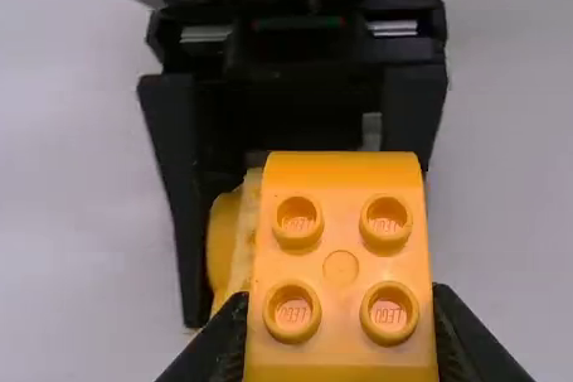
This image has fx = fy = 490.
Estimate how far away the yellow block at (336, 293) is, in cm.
8.4
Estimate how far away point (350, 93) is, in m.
0.172
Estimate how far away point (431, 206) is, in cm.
19.7
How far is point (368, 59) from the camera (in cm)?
15.2
